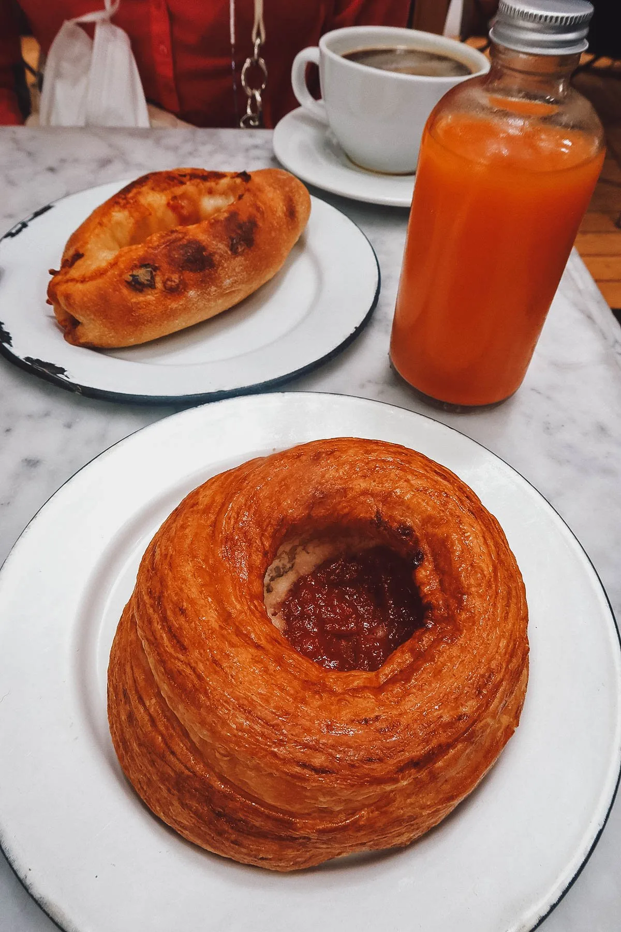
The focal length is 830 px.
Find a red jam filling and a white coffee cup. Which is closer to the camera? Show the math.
Red jam filling: pixel (355, 609), depth ≈ 27.8 cm
White coffee cup: pixel (377, 93), depth ≈ 43.4 cm
Depths: 27.8 < 43.4
Closer: red jam filling
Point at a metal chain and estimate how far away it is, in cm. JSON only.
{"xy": [253, 87], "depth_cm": 60.3}
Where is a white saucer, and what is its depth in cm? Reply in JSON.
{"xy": [333, 163], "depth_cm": 48.9}
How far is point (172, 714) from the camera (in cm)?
25.2
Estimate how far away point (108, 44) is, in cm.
53.5
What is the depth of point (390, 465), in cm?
28.6
